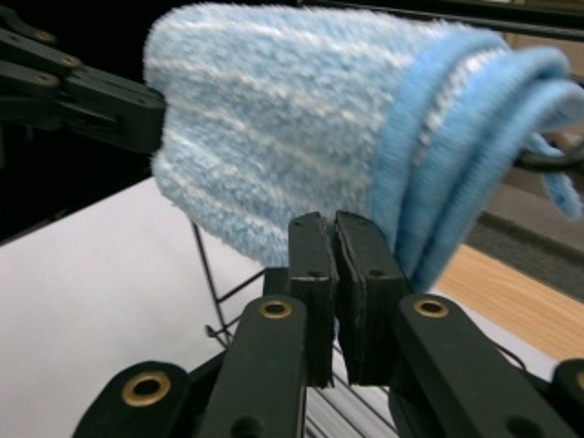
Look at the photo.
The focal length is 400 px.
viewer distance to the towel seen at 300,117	128 mm
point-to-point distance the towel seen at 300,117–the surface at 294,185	24 mm
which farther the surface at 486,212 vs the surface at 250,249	The surface at 486,212
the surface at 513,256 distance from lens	1241 mm
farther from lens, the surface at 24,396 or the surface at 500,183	The surface at 500,183
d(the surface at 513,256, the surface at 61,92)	1352 mm
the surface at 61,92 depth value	157 mm
